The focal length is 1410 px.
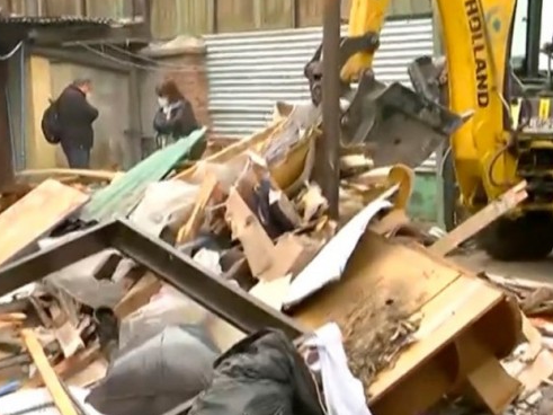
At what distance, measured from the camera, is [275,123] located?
10804 millimetres

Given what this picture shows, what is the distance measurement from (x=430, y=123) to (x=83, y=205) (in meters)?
2.56

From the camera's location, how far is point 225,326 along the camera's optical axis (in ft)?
23.9

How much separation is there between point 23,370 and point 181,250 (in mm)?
1319

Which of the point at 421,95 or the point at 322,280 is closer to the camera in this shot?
the point at 322,280

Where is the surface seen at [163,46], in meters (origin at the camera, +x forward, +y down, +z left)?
(21.82, -2.49, 1.75)

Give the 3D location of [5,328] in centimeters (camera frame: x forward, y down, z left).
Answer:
(827, 72, 160)

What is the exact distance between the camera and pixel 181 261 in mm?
7124

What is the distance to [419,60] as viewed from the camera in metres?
11.4

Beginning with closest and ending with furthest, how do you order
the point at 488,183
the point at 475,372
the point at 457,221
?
1. the point at 475,372
2. the point at 488,183
3. the point at 457,221

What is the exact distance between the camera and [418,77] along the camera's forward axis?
11.0 meters

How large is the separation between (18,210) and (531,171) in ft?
14.8

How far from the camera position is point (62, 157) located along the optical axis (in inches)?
765

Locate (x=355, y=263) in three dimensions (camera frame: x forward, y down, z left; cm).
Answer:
(781, 31, -44)

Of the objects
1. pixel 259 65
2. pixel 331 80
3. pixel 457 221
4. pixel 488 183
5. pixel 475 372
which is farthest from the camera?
pixel 259 65

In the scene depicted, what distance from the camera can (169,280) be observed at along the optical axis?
7196mm

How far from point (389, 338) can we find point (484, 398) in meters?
0.57

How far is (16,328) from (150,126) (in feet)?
44.1

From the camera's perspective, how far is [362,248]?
7.89 metres

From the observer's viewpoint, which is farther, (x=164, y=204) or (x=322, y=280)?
(x=164, y=204)

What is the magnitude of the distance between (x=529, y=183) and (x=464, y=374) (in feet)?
18.1

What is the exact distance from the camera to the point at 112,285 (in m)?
8.18

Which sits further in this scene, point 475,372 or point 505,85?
point 505,85
